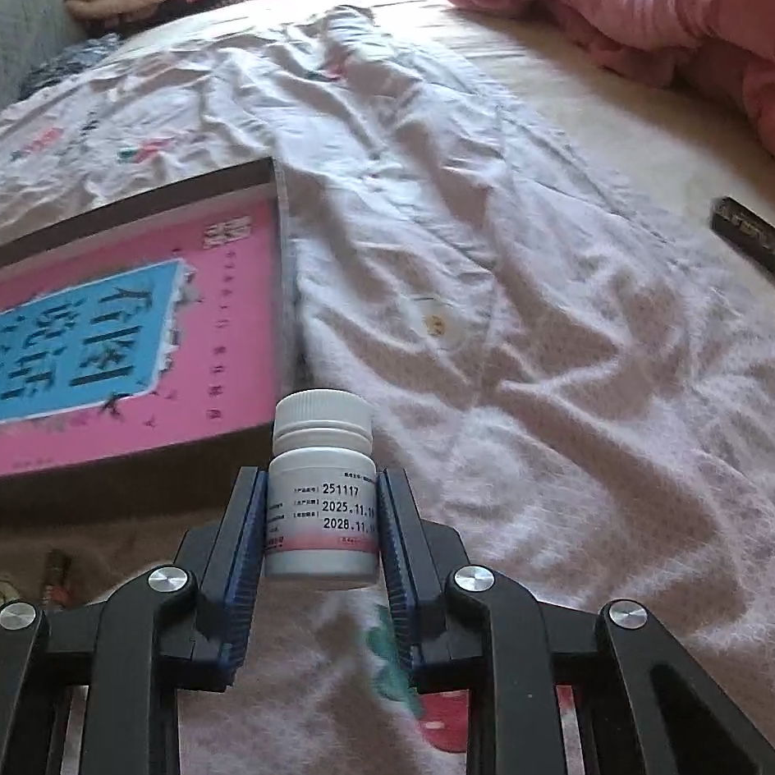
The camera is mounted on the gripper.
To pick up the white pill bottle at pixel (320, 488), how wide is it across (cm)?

Looks like 2.4 centimeters.

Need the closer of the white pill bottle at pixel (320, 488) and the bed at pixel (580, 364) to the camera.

That would be the white pill bottle.

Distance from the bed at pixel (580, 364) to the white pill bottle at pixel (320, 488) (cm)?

Approximately 13.5 centimeters.

